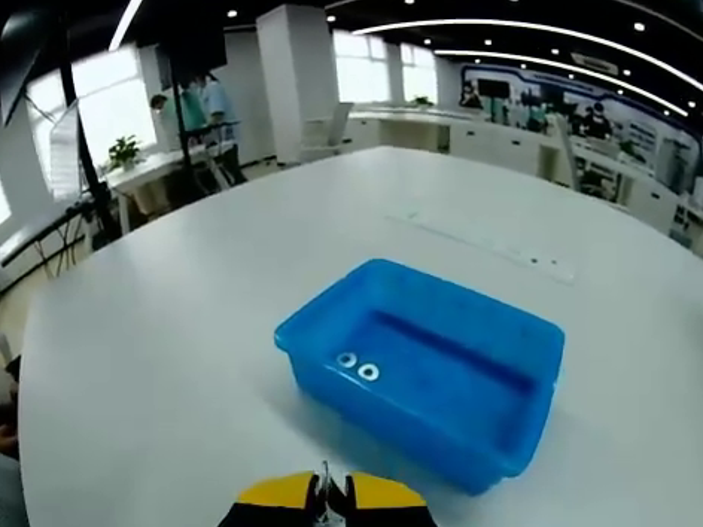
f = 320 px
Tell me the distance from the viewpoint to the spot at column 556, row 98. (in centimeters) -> 351.0
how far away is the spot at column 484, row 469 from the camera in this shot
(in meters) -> 0.125
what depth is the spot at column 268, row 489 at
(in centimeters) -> 7.2
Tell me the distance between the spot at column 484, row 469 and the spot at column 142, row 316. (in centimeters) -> 36.4
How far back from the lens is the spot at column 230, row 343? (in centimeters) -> 26.2
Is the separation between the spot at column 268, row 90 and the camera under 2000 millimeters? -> no
